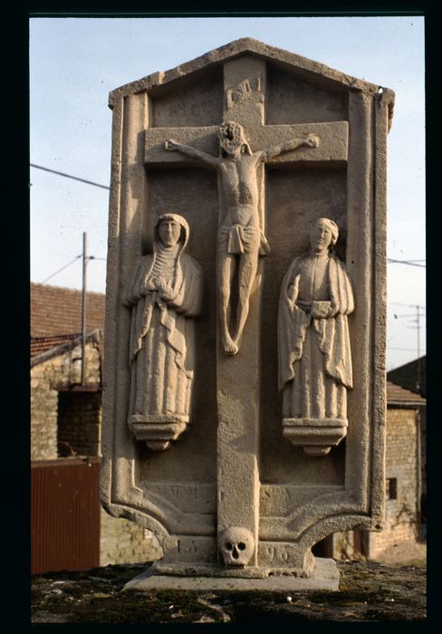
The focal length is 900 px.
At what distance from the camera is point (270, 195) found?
727 cm

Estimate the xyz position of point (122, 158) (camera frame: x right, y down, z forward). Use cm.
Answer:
(-81, -130, 740)

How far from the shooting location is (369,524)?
6.77 m

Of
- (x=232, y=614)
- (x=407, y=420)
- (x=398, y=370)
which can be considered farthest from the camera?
(x=398, y=370)

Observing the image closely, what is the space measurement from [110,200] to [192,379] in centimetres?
162

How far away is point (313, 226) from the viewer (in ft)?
22.9

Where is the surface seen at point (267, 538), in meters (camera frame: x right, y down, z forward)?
(0.36, 1.69, 6.87)

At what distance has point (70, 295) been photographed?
73.3 feet

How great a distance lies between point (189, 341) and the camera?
23.3ft

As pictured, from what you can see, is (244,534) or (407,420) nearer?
(244,534)

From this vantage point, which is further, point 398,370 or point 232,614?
point 398,370

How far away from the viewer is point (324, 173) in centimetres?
724

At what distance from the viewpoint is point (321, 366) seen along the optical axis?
6.75 metres

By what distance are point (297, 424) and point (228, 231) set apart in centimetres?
158

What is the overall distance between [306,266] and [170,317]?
1.13m

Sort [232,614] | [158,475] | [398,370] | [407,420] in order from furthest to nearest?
[398,370] → [407,420] → [158,475] → [232,614]

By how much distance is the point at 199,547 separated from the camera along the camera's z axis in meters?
6.91

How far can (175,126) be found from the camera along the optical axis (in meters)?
7.50

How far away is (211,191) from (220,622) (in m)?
3.38

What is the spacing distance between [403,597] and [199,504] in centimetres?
169

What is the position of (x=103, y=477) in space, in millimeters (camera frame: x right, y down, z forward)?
(-927, 1271, 7098)

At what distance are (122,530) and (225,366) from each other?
10372mm
